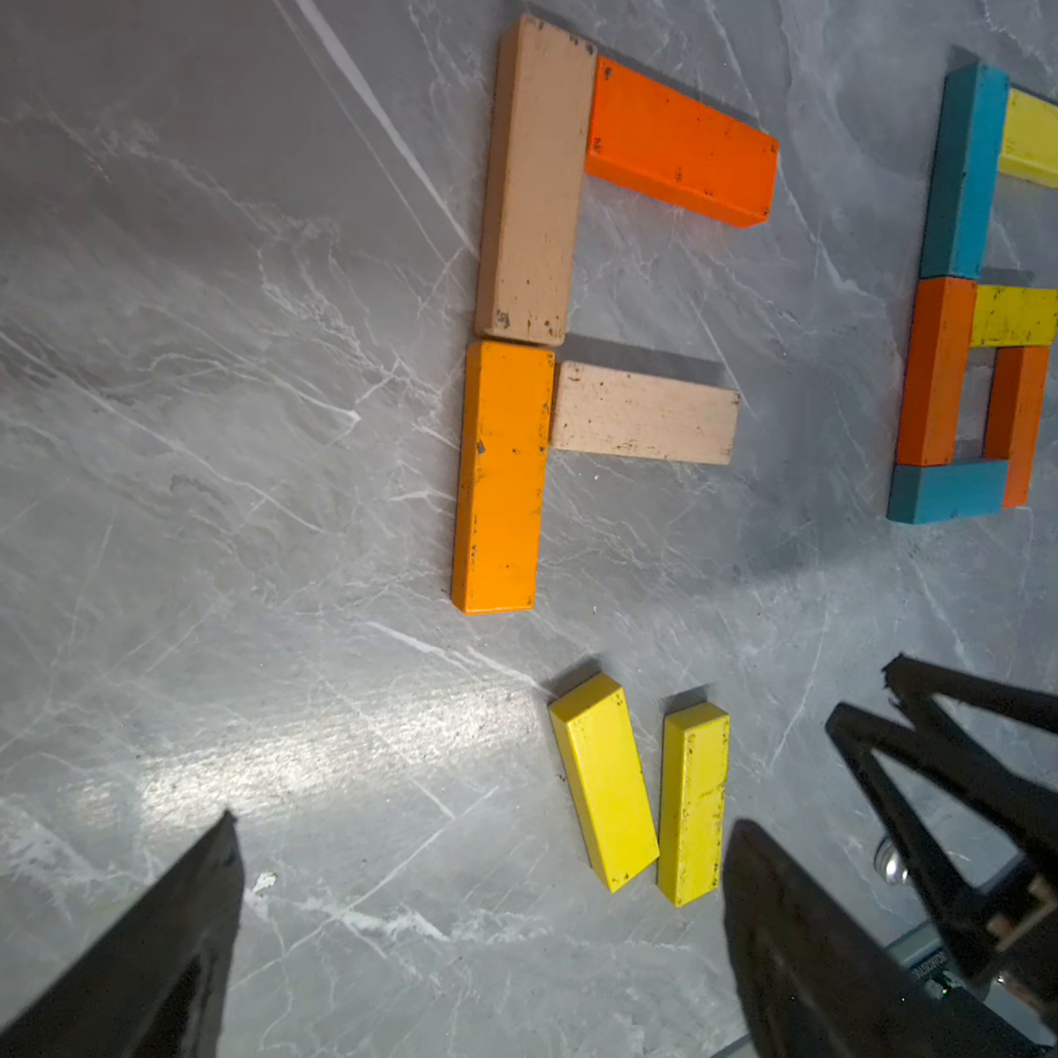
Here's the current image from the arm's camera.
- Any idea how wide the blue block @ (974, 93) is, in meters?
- 0.032 meters or so.
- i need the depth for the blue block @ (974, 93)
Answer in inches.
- Roughly 11.1 inches.
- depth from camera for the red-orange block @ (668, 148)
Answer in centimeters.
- The depth is 21.1 centimeters.
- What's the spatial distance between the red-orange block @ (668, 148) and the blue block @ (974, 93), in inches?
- Just about 7.7 inches.
